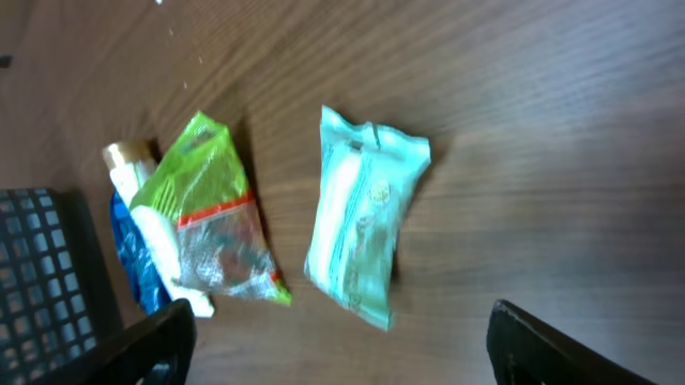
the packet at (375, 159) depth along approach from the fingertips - 10.8 centimeters
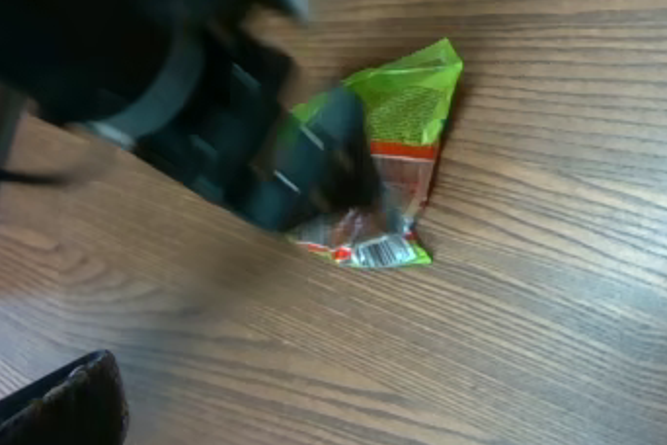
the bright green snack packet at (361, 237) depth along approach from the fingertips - 27.4 centimeters
